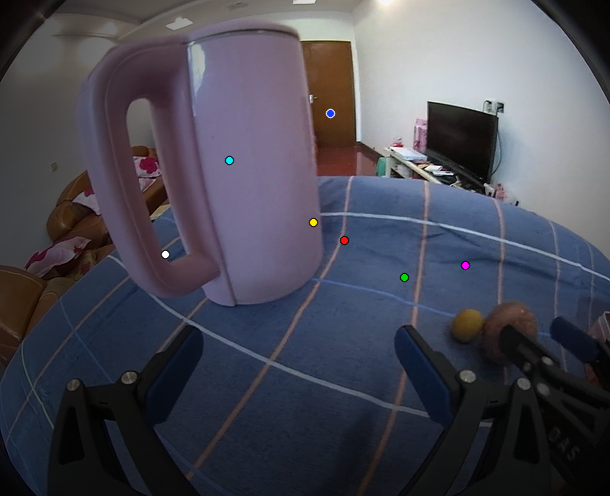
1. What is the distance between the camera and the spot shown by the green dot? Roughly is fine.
approx. 200 mm
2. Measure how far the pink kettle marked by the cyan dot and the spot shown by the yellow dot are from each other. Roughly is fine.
approx. 97 mm
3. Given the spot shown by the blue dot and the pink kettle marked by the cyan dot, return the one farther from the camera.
the spot shown by the blue dot
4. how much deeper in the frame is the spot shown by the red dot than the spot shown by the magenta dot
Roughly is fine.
approx. 63 mm
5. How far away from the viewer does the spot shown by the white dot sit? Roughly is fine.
approx. 233 mm
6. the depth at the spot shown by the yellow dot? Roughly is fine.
approx. 202 mm
